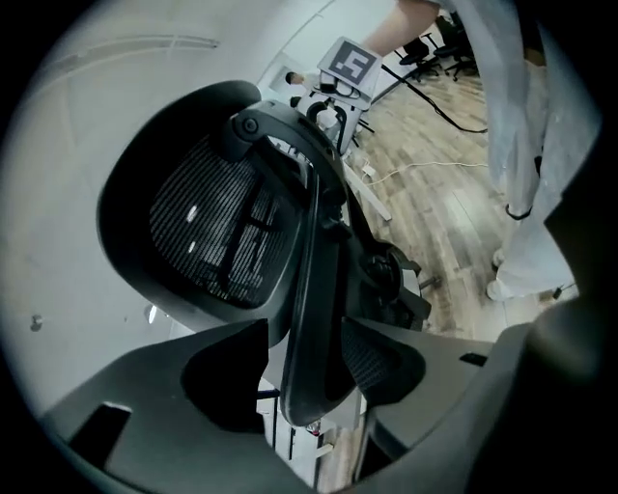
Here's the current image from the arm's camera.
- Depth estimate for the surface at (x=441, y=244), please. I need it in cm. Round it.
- about 77cm
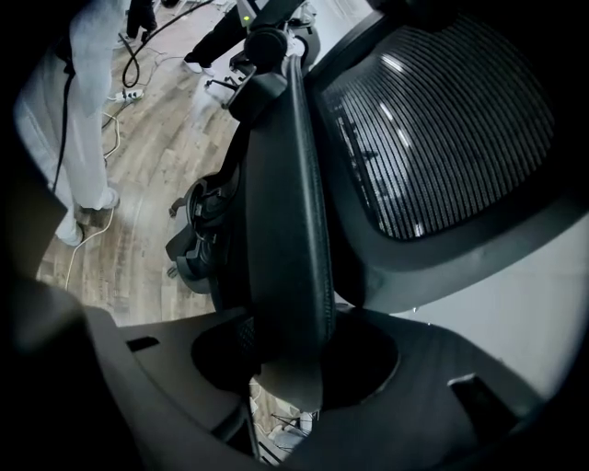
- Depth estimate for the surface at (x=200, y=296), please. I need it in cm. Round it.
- about 77cm
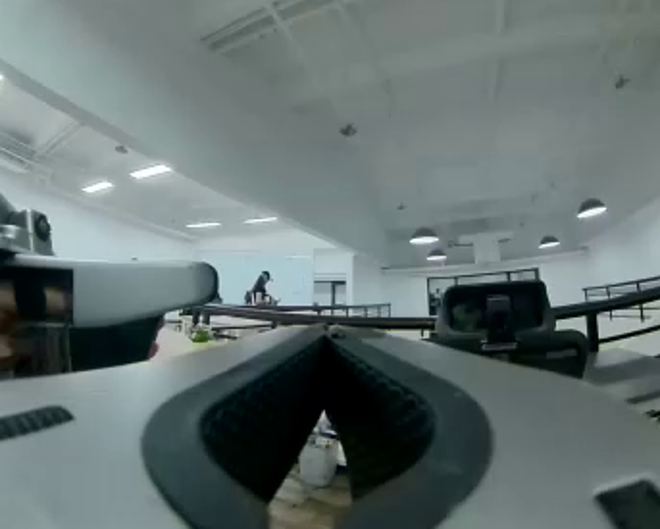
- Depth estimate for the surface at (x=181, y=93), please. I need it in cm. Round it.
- about 202cm
